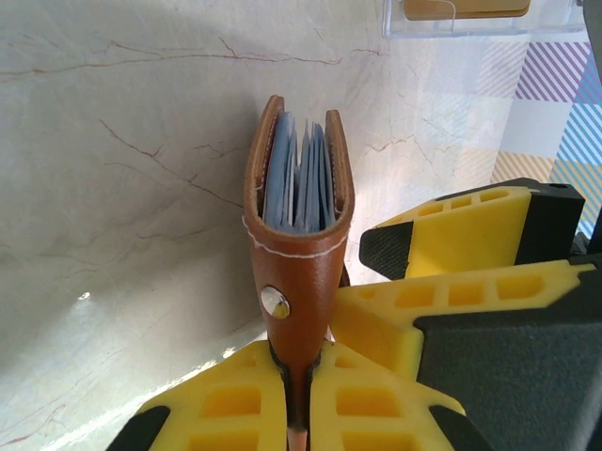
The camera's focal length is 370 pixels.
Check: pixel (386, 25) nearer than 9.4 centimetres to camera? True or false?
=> false
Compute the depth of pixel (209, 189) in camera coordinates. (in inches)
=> 4.6 inches
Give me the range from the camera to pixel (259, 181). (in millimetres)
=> 82 millimetres
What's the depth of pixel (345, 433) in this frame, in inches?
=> 2.2 inches
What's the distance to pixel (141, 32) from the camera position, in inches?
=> 3.4 inches
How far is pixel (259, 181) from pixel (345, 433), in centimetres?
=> 5.2 centimetres
